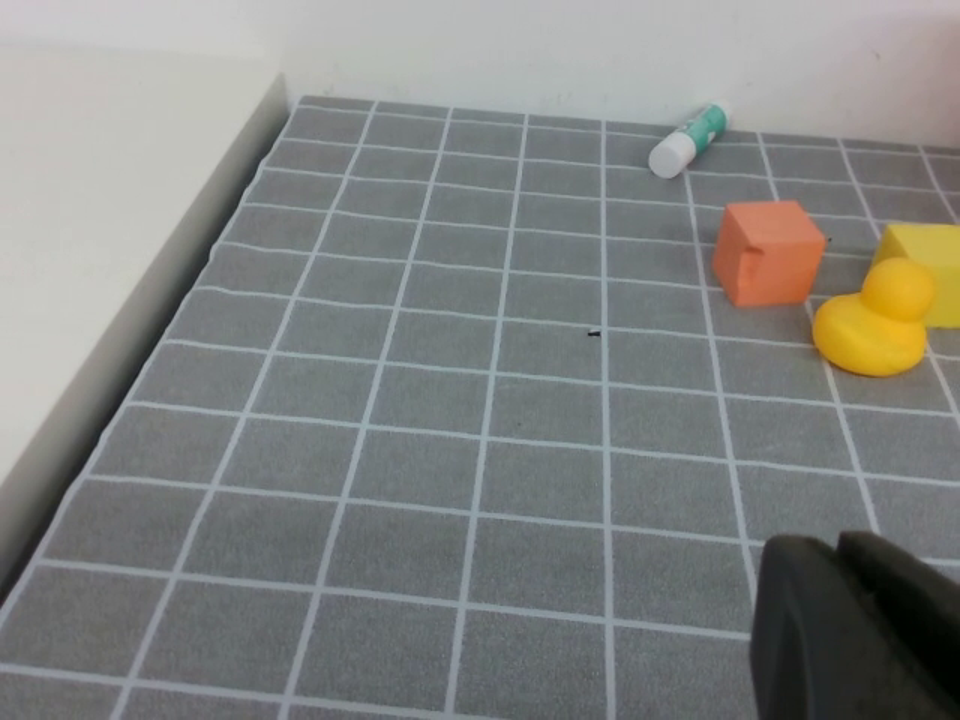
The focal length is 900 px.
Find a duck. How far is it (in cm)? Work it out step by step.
Pixel: (867, 330)
Opposite edges: (861, 373), (883, 260)
Size in the image = √((883 − 861)² + (373 − 260)²) = 115 px
True size ≈ 5.1 cm
Depth = focal length × true size / size in the image = 900 × 5.1 / 115 = 39.9 cm
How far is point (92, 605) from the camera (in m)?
0.307
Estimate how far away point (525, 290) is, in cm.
44.9
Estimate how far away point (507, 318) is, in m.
0.432
